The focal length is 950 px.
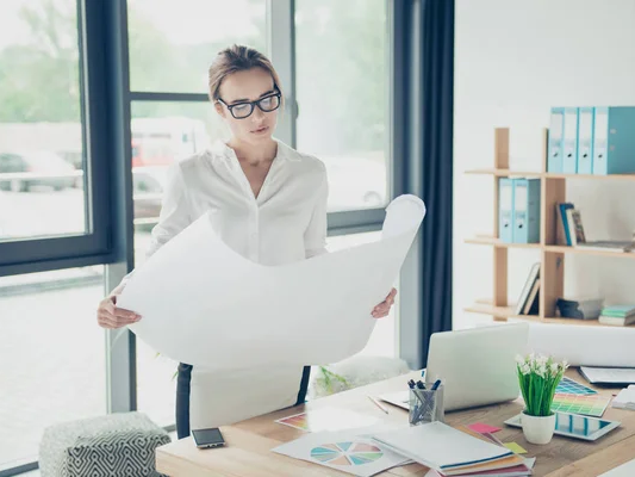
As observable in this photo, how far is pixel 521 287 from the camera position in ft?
15.1

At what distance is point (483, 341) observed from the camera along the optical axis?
2.43 meters

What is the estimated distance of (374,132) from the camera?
515 cm

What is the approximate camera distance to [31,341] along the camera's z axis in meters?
3.88

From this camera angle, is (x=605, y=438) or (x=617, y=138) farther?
(x=617, y=138)

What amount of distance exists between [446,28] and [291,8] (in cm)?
104

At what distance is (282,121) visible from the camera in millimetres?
4620

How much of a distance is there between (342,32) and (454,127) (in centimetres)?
78

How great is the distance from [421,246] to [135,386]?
188 cm

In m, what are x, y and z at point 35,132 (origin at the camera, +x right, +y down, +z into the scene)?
(-1.11, -0.41, 3.75)

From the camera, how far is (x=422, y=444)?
2.07 m

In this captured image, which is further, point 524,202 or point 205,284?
point 524,202

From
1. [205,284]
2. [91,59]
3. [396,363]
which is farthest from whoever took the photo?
[396,363]

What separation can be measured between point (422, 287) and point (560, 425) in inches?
117

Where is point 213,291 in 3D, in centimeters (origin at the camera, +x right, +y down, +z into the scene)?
(-23, 12, 211)

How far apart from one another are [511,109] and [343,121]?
36.2 inches

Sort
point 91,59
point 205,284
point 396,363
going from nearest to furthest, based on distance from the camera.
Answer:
point 205,284
point 91,59
point 396,363

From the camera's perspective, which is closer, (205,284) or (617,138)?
(205,284)

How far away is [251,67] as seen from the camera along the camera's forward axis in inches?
98.2

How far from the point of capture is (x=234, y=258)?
78.9 inches

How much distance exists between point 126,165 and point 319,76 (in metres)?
1.34

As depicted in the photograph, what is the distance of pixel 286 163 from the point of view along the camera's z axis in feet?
8.60

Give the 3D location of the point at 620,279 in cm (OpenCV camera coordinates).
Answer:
(135, 18, 422)
